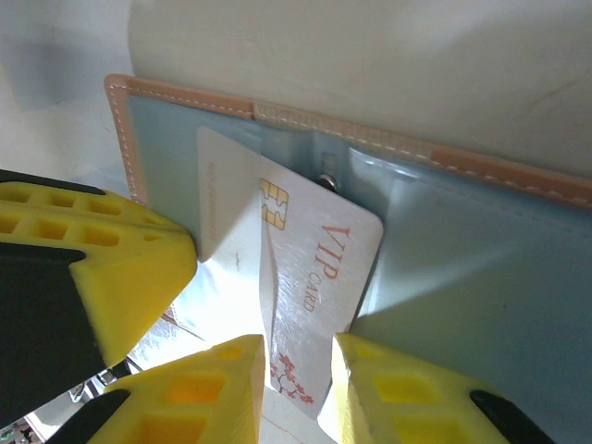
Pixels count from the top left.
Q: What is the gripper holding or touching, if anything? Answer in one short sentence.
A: The gripper's yellow fingers are at the end of a white VIP card.
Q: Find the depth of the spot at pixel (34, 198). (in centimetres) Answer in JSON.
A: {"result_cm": 11.1}
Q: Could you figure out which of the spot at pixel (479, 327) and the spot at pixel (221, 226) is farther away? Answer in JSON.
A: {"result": "spot at pixel (221, 226)"}
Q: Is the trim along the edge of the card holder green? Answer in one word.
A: No
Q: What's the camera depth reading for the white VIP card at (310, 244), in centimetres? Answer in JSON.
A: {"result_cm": 8.8}
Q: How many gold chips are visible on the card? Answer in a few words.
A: One gold chip
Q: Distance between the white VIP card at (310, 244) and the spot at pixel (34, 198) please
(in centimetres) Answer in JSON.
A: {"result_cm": 8.8}
